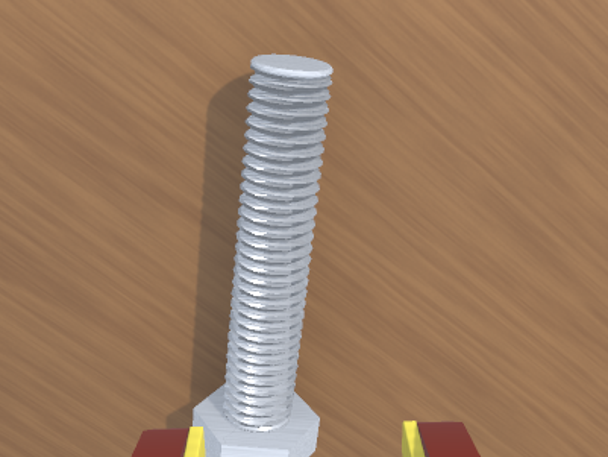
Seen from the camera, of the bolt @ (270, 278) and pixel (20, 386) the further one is pixel (20, 386).
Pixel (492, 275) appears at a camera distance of 22.9 cm.
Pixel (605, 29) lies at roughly 20.4 cm from the camera.
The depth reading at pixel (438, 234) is 22.3 cm.
